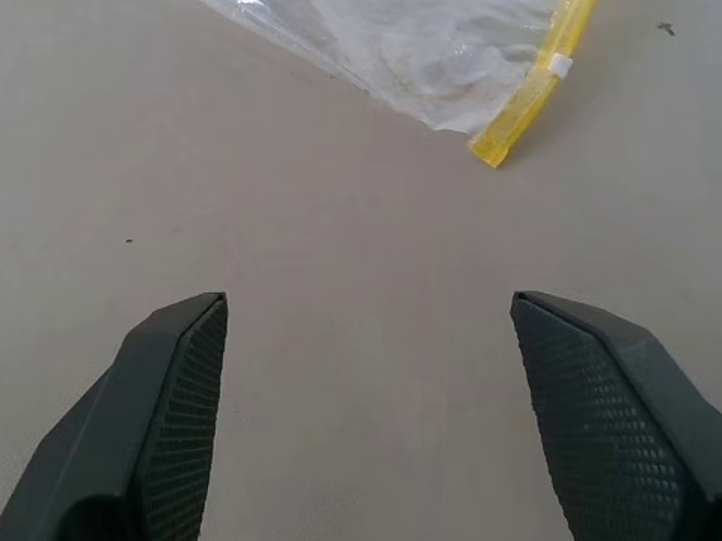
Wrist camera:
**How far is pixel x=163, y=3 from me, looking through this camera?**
The depth is 18.1 cm.

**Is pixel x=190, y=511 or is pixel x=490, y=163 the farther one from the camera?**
Pixel x=490, y=163 is the farther one.

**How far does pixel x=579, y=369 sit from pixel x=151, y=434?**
Approximately 5.5 cm.

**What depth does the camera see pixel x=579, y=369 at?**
The camera is 8.2 cm from pixel x=579, y=369.

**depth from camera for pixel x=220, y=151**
Roughly 16.1 cm.

